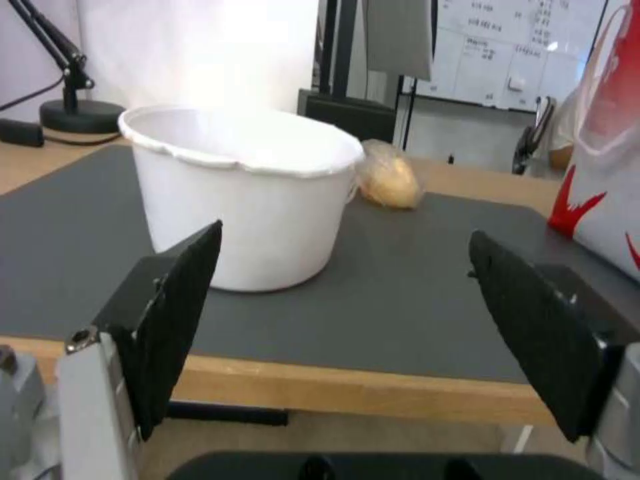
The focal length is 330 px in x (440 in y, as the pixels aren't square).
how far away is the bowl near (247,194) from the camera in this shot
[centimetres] about 23.9 centimetres
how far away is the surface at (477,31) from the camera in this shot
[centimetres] about 270.1 centimetres
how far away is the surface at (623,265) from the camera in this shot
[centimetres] about 41.6 centimetres
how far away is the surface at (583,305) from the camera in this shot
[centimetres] about 8.0 centimetres
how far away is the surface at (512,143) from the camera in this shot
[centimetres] about 317.1 centimetres
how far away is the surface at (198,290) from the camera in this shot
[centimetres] about 10.8 centimetres
